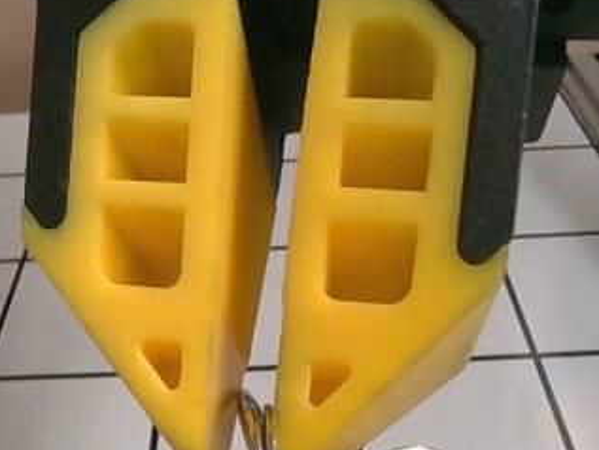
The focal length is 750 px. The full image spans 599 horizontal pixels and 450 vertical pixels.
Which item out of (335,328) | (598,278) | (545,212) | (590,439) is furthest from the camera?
(545,212)

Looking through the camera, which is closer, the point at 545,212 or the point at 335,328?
the point at 335,328

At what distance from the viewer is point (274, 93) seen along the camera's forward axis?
0.453 ft

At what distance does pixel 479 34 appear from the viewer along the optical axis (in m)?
0.091

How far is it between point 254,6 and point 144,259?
0.042 metres

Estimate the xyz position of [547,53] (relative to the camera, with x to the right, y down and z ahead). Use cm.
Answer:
(4.4, -3.0, 13.5)

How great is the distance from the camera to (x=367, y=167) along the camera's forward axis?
0.096 meters

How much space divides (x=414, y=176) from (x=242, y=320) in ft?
0.101

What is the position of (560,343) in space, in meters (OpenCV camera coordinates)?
(0.141, 0.064, 0.409)

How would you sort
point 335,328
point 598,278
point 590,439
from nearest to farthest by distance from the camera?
1. point 335,328
2. point 590,439
3. point 598,278

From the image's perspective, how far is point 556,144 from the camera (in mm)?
566

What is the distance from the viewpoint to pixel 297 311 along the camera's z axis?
89mm

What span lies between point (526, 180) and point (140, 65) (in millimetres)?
465

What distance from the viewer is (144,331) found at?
90 millimetres

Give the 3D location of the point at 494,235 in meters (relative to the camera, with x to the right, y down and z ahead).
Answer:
(0.022, 0.001, 0.087)

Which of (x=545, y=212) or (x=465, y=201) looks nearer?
(x=465, y=201)

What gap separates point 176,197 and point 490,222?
0.038 metres

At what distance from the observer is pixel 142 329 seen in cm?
9.0

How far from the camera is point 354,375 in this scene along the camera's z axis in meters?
0.087

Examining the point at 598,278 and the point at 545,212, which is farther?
the point at 545,212

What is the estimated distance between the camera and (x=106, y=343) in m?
0.090
